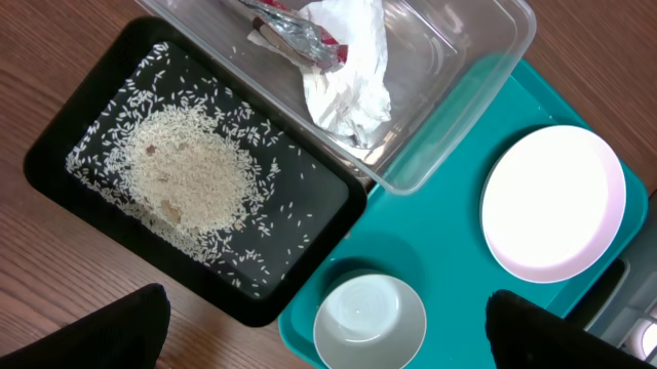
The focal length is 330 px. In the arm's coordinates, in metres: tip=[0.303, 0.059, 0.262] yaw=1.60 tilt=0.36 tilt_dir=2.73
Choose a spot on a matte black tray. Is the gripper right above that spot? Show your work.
Matte black tray: pixel (309, 191)
Going straight down, the gripper lands at: (288, 184)
Error right in the picture ≈ 0.022 m
Error up in the picture ≈ -0.007 m
Picture right, in the arm's axes = (cos(yaw), sin(yaw)) = (cos(1.60), sin(1.60)) = (-0.029, 1.000)
Picture up, in the arm's axes = (-sin(yaw), cos(yaw)) = (-1.000, -0.029)
Move = error right * picture right + error up * picture up = 0.022 * (-0.029, 1.000) + (-0.007) * (-1.000, -0.029) = (0.006, 0.022) m
Goal = tip + move = (0.303, 0.059) + (0.006, 0.022) = (0.309, 0.081) m
Distance to move = sqrt(0.006^2 + 0.022^2) = 0.023 m
Lined up (within 0.02 m)? 0.023 >= 0.02, so no
